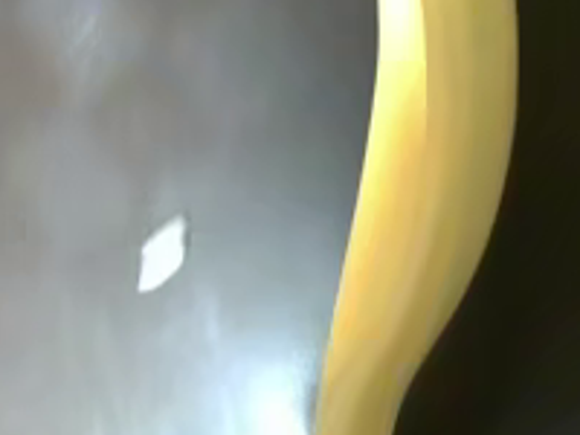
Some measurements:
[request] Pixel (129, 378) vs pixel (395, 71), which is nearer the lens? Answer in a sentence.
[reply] Looking at pixel (129, 378) and pixel (395, 71), what sits nearer the lens is pixel (395, 71).
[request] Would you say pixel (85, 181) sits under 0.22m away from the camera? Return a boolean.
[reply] True
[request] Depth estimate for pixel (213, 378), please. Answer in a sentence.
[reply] Pixel (213, 378) sits 0.103m from the camera.
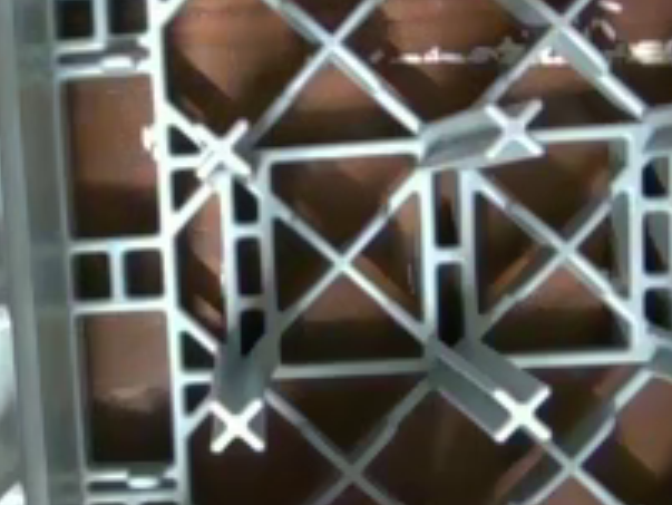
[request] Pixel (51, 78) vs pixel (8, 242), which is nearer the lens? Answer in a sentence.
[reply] Looking at pixel (51, 78) and pixel (8, 242), what sits nearer the lens is pixel (8, 242).
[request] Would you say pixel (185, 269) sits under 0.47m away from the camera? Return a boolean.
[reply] True
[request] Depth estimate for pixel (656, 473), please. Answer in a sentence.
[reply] Pixel (656, 473) sits 0.301m from the camera.
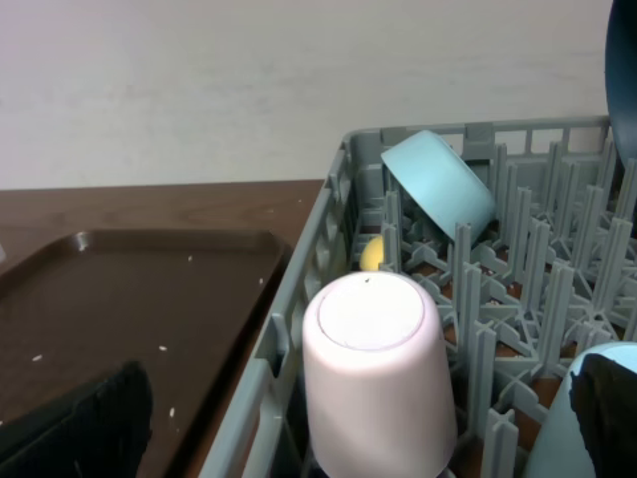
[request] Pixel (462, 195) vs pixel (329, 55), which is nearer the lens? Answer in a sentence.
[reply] Looking at pixel (462, 195) and pixel (329, 55), what sits nearer the lens is pixel (462, 195).
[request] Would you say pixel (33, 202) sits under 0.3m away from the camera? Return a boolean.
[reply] False
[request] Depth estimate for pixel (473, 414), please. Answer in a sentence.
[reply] Pixel (473, 414) sits 0.242m from the camera.
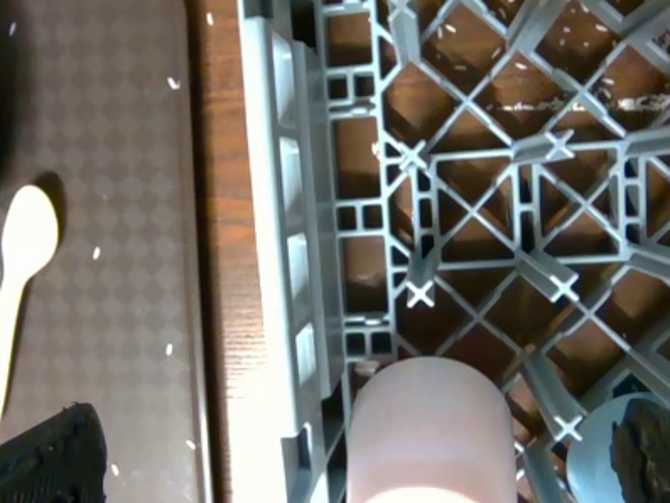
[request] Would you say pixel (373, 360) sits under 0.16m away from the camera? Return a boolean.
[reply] False
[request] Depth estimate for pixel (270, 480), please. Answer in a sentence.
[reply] Pixel (270, 480) sits 0.326m from the camera.
